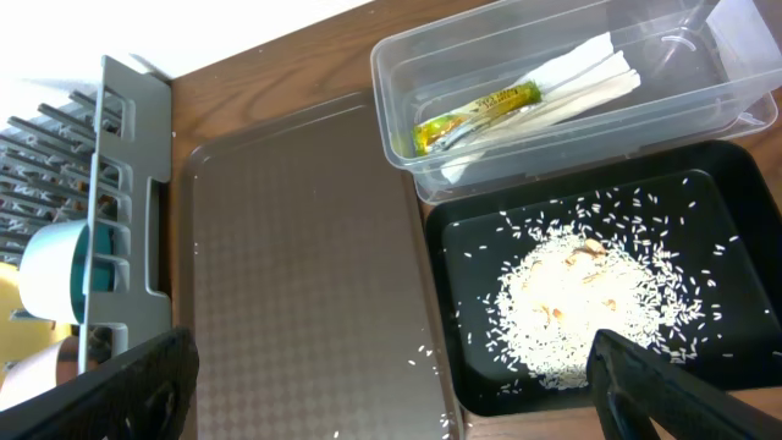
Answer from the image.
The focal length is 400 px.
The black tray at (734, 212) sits 384 mm from the gripper's fingertips.
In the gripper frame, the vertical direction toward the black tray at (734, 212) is down.
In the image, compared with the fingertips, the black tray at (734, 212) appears higher.
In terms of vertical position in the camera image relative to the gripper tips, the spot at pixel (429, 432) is further down.
